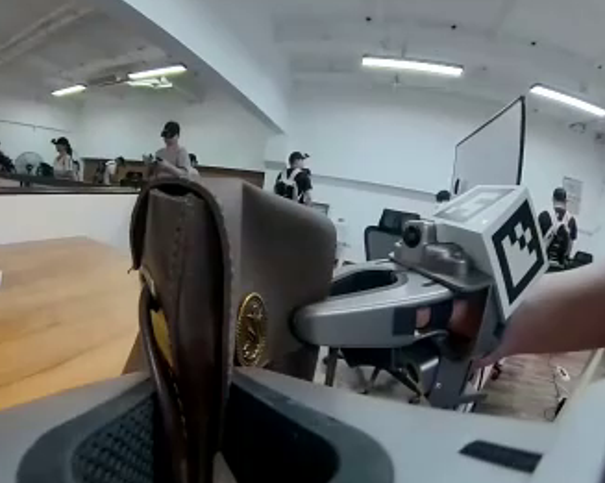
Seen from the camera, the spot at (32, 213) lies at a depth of 0.85 meters.
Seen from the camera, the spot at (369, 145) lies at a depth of 4.63 meters.
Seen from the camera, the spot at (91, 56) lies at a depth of 3.55 meters.
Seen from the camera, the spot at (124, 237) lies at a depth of 1.51 meters.
